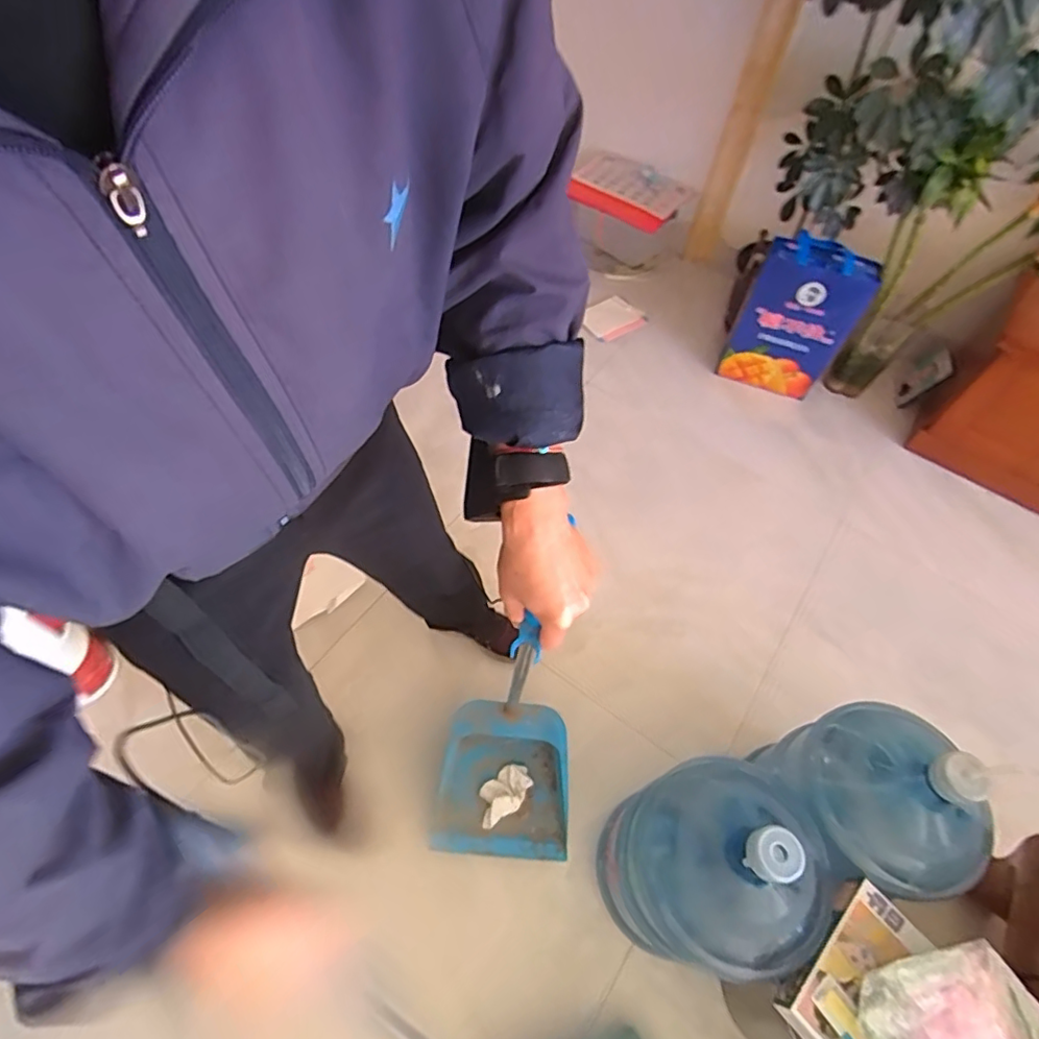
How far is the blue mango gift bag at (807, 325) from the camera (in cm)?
155.8
